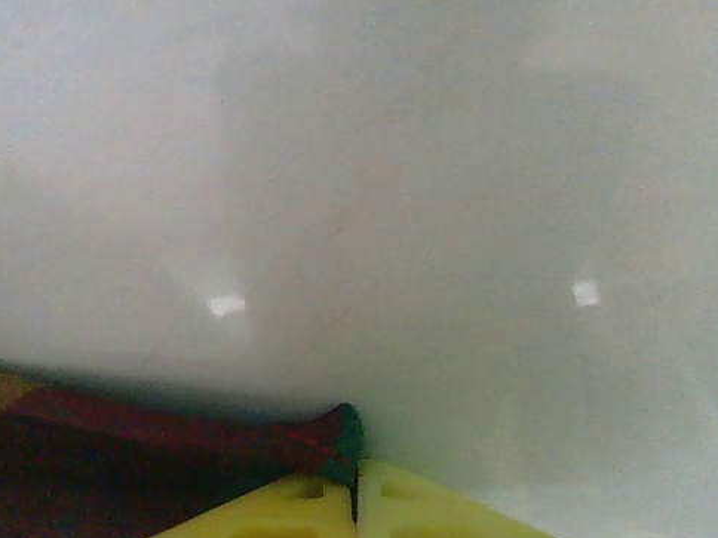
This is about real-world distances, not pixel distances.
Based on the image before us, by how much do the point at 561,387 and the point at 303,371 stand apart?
1.42 inches

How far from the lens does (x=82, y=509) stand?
0.098 metres

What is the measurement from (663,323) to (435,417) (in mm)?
33

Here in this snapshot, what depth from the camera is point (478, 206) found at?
0.069 metres

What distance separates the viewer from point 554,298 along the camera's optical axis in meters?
0.074

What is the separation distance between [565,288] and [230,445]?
5.2cm

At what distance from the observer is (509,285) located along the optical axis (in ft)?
0.242

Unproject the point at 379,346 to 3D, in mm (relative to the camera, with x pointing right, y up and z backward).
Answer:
(3, -11, -80)

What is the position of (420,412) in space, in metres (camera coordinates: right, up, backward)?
(0.009, -0.021, -0.085)

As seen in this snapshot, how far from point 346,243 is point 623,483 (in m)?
0.057

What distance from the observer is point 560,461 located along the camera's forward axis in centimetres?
8.8

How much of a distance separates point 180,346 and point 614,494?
6.9 centimetres

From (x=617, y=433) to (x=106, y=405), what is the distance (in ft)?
0.253

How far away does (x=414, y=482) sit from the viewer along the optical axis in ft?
0.264

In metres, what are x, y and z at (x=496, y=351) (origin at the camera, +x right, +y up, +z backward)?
(0.019, -0.011, -0.079)

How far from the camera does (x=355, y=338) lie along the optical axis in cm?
7.9

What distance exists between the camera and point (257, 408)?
8.7 cm

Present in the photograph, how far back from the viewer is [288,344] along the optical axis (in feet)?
0.264
